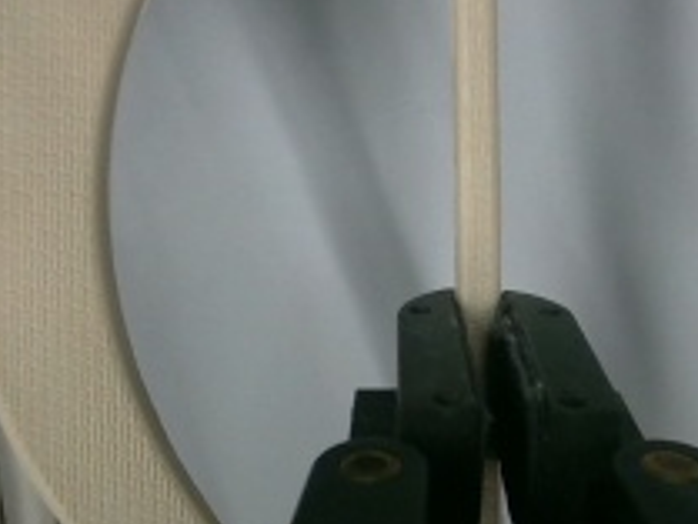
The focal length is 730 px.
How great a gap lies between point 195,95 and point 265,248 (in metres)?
0.04

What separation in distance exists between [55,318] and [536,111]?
108 mm

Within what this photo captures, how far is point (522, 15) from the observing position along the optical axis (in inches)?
6.12

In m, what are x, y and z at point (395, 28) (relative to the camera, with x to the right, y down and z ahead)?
(0.011, -0.051, 0.162)

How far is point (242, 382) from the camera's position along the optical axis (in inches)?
6.88

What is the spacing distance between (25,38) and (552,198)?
0.11 m

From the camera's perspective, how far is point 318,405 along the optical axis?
0.17 metres

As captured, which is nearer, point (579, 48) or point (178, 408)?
point (579, 48)

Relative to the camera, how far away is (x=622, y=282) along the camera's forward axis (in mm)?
153

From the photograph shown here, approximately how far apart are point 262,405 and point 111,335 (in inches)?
3.49

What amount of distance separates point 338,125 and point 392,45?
0.069 feet

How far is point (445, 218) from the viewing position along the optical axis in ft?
0.53

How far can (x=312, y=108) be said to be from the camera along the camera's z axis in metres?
0.17

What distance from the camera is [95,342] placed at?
89 millimetres

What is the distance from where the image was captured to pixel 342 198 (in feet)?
0.55

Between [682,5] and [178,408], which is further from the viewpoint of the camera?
[178,408]

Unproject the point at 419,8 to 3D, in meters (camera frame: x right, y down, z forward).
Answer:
(0.016, -0.055, 0.161)

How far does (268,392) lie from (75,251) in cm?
9.1

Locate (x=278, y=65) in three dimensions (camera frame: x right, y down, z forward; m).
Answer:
(-0.015, -0.044, 0.169)

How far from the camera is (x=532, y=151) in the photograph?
15.6 cm
